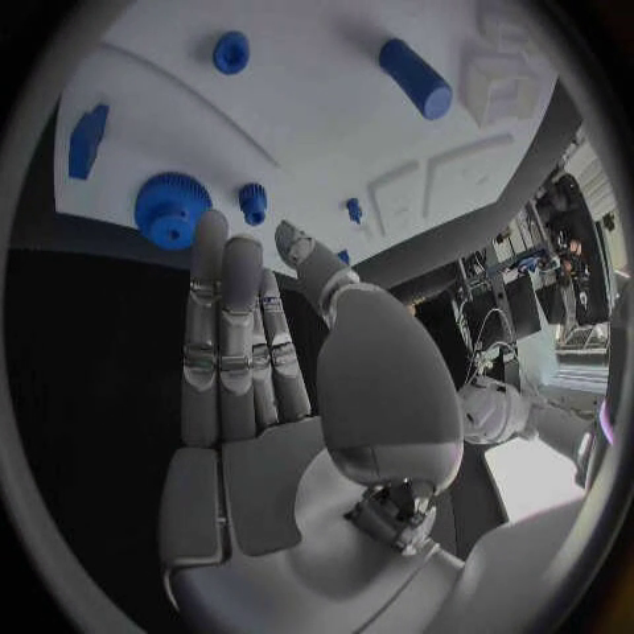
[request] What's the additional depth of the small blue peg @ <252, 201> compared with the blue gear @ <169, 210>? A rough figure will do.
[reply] Around 28 mm deeper.
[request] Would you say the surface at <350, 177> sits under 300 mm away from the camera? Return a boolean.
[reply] True
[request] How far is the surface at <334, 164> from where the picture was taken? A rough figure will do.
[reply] It's 117 mm away.
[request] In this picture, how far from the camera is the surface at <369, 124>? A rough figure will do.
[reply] It's roughly 87 mm from the lens.
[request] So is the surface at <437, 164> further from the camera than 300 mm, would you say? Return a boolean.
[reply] False
